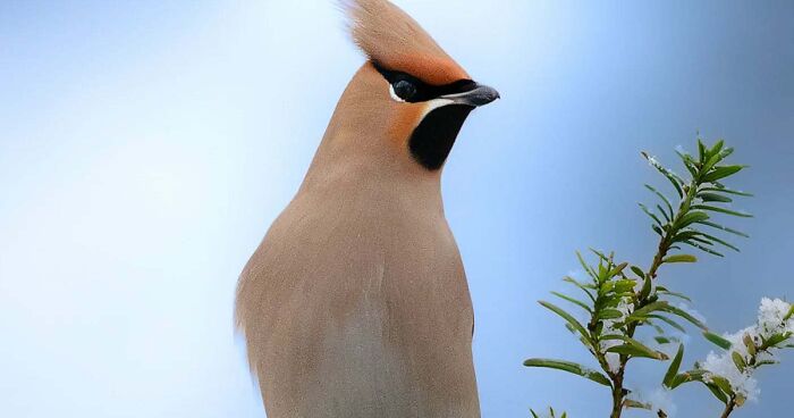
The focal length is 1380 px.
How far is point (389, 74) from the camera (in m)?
0.408
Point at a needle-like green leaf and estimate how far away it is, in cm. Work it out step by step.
Pixel: (569, 369)
Endpoints: (524, 361), (610, 383)
Apparent size = sqrt((610 - 524)^2 + (383 - 361)^2) = 89 px
Real size ≈ 2.2 cm
Depth = focal length * real size / apparent size = 1380 * 2.2 / 89 = 34.1 cm
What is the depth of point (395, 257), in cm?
38.3
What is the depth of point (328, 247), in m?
0.382
